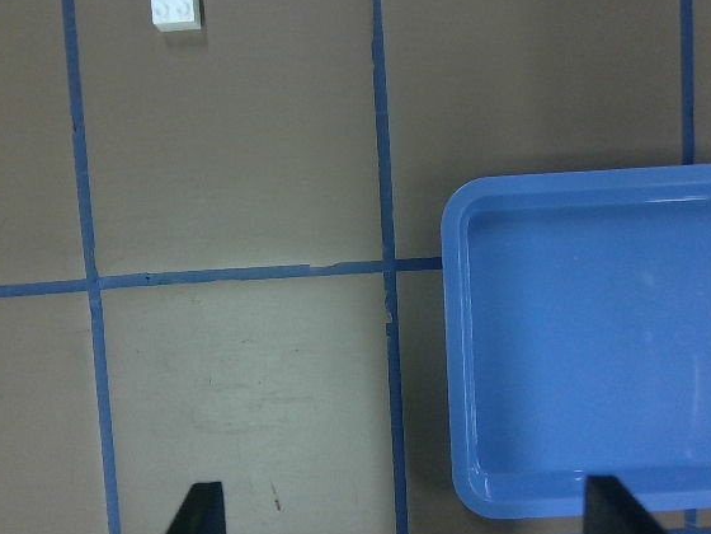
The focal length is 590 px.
In the real scene, point (532, 385) and point (475, 416) are separated by 2.1 inches, point to point.
Looking through the camera, point (660, 507) is about 17.6 inches away.
In camera coordinates, point (73, 48) has a depth of 18.1 inches.
A straight line from point (60, 192) to point (36, 253) would be 2.1 inches long.
From point (660, 507) to point (312, 523) it is 10.9 inches.
Relative to the camera, point (312, 523) sits at a depth of 19.4 inches.
